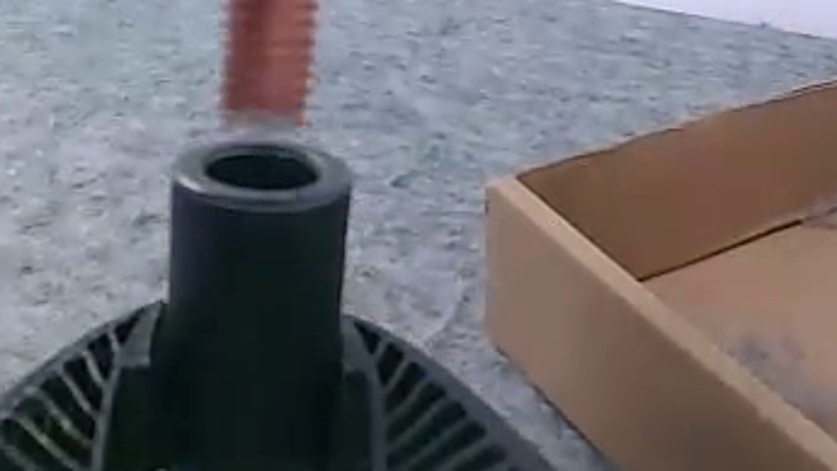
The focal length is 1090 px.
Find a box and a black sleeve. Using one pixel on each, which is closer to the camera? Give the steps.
Box: pixel (661, 355), depth ≈ 19.4 cm
Black sleeve: pixel (253, 314), depth ≈ 11.4 cm
Comparison: 11.4 < 19.4
Closer to the camera: black sleeve
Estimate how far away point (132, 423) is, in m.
0.11
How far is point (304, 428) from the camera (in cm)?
12.0
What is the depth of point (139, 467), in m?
0.12
